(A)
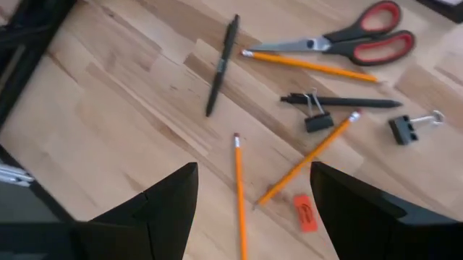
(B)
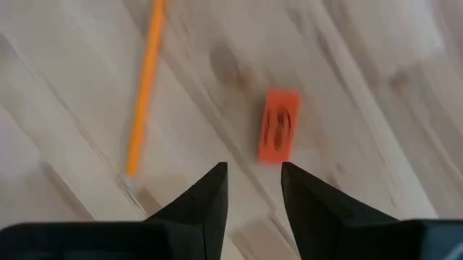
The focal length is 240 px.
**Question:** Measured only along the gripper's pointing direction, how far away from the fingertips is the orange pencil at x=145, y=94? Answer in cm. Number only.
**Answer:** 5.4

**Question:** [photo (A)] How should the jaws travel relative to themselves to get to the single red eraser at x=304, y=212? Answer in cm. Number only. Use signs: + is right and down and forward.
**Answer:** [+7.8, +15.0, +15.1]

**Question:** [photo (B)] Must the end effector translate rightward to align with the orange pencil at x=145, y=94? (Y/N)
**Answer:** N

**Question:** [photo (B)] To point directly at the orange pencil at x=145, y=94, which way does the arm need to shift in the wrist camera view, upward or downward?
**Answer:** up

